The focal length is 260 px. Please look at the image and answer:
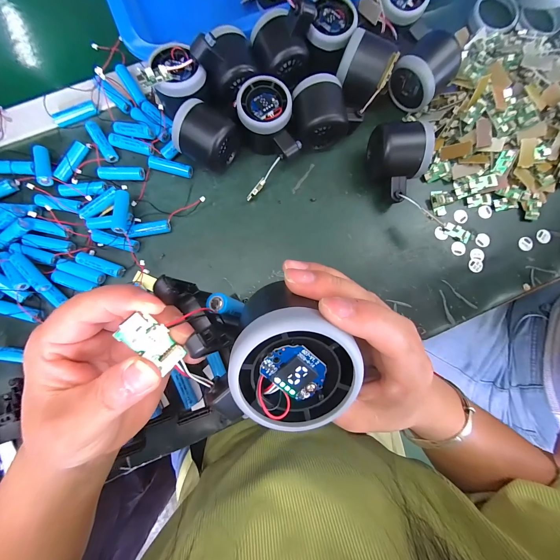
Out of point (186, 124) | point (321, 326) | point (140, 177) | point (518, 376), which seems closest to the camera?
point (321, 326)

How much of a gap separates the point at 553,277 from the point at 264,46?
428mm

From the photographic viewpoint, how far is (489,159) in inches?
12.04

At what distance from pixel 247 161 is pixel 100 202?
0.582ft

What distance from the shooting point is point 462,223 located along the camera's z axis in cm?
31.5

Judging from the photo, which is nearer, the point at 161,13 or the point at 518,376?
the point at 161,13

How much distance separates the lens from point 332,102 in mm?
281

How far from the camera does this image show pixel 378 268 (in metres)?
0.311

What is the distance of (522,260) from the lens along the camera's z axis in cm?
31.1

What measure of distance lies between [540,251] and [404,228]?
0.166 metres

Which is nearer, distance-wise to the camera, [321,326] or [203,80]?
[321,326]

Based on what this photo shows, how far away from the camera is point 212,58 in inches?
10.58

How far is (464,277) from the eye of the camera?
30.9 cm

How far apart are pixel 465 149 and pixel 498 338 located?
1.117 feet

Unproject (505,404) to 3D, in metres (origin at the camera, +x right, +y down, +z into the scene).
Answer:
(0.398, 0.220, 0.454)

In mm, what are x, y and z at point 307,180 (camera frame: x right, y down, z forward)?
(34, -123, 319)

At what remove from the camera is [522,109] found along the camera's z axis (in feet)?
0.927

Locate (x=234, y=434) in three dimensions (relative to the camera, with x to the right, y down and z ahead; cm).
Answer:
(-6.4, 21.7, 36.1)

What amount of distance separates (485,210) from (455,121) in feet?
0.368

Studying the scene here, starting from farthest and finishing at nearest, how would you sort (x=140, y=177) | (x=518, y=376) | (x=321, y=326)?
(x=518, y=376), (x=140, y=177), (x=321, y=326)

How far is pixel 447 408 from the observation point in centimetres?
18.1

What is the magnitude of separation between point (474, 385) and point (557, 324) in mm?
162

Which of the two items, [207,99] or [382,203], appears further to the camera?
[382,203]
